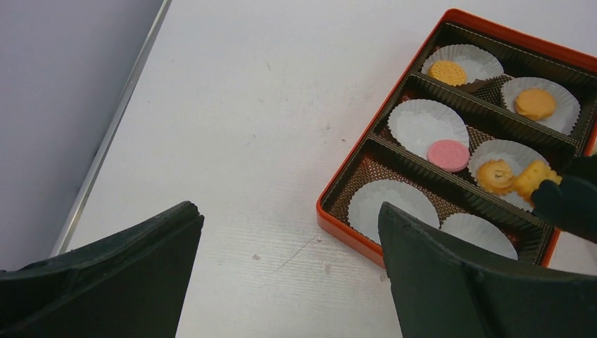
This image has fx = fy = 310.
the orange box at (x=345, y=234) L-R distance from jaws - Right: 0.05 m.
estimated depth of the orange box at (x=345, y=234) - 0.30 m.
